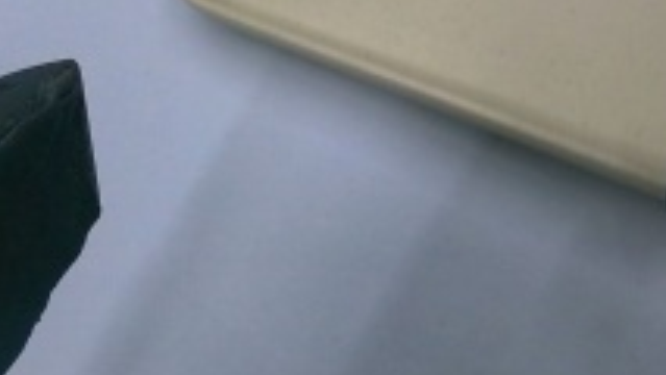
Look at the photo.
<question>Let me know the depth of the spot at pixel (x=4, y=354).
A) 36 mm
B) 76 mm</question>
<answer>B)</answer>
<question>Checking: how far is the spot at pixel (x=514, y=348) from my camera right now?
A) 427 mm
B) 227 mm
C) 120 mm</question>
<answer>C)</answer>
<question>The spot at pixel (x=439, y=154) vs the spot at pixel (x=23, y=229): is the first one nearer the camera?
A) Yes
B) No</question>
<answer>B)</answer>
